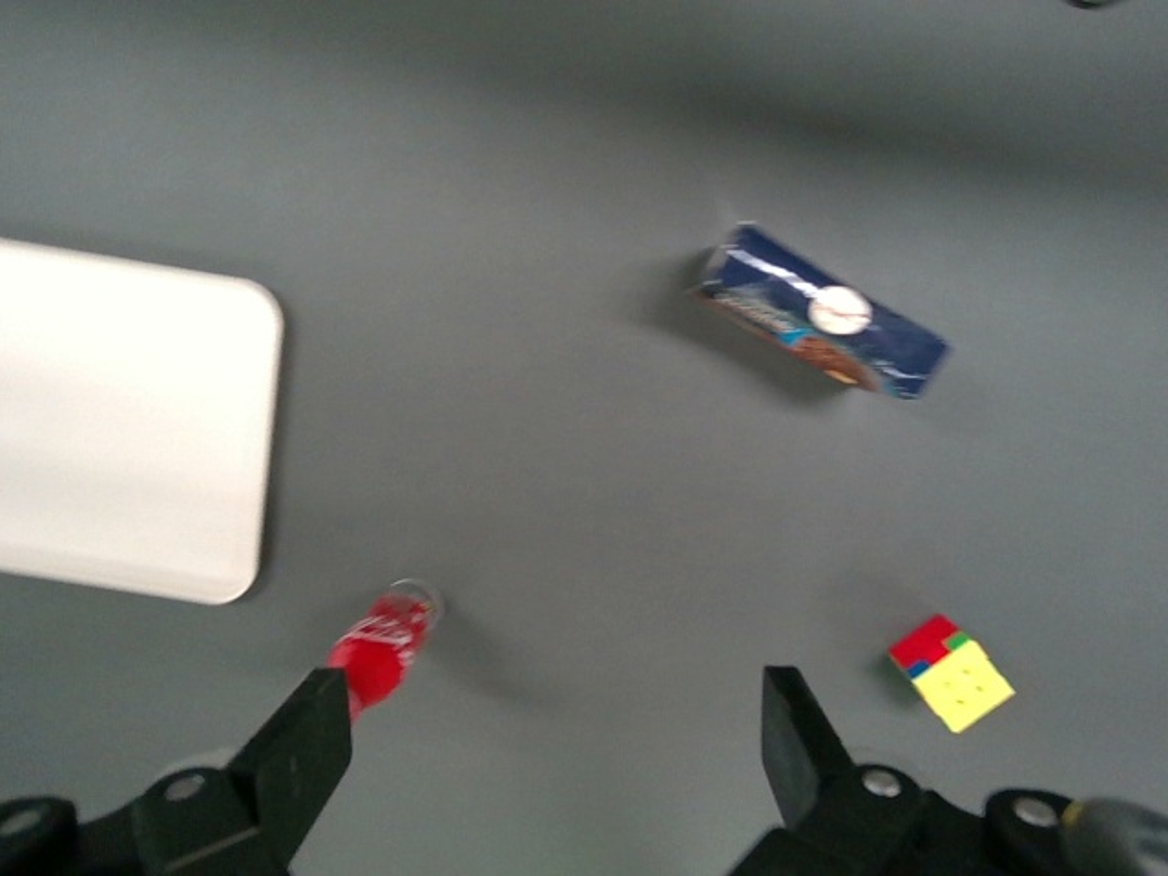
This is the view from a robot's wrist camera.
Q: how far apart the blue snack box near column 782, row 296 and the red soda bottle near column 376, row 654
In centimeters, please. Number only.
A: 35.5
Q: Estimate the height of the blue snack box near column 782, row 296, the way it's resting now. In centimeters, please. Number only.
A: 12.7
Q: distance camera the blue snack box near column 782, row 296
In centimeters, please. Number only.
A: 43.7
